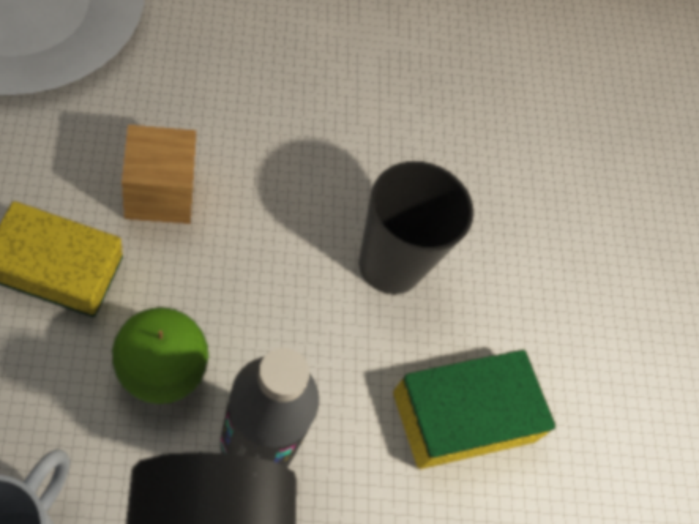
Let me know whether the bottle at (x=270, y=407) is farther from the camera than 70 centimetres.
no
Depth reading at the cup at (x=415, y=218) (centimeters)?
72.5
how much deeper in the frame is the spot at pixel (x=169, y=79) than the sponge at (x=472, y=407)
(in centimeters)
13.8
What distance is the spot at pixel (x=74, y=24) from the camera at (centimeters)?
79.3
does the spot at pixel (x=387, y=278) exceed 90 centimetres in distance from the camera
no
The sponge at (x=472, y=407) from the cup at (x=415, y=218), distance (centimeters)?
16.7
